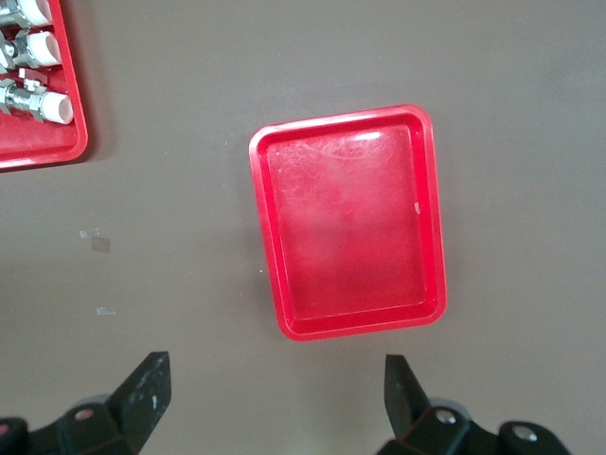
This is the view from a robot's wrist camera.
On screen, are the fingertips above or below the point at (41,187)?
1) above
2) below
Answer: 2
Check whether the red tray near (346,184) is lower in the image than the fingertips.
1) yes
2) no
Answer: 2
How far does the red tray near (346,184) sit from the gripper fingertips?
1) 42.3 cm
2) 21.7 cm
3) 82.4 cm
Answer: 1
